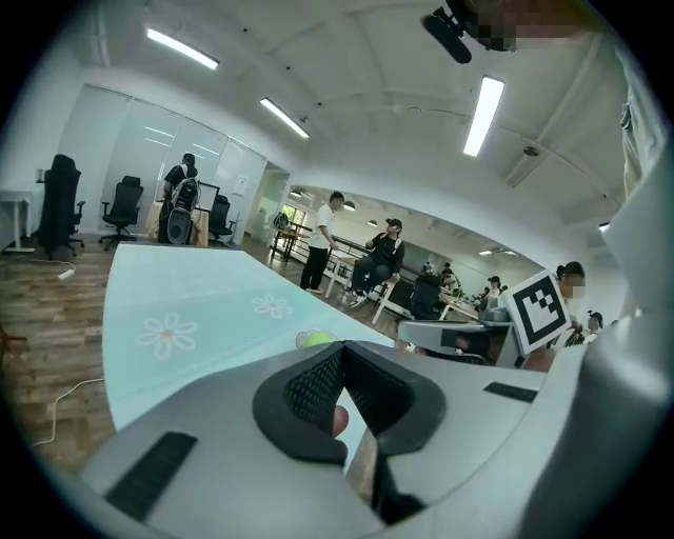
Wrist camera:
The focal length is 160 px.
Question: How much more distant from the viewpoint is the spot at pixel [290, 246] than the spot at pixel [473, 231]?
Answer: 1.36 meters farther.

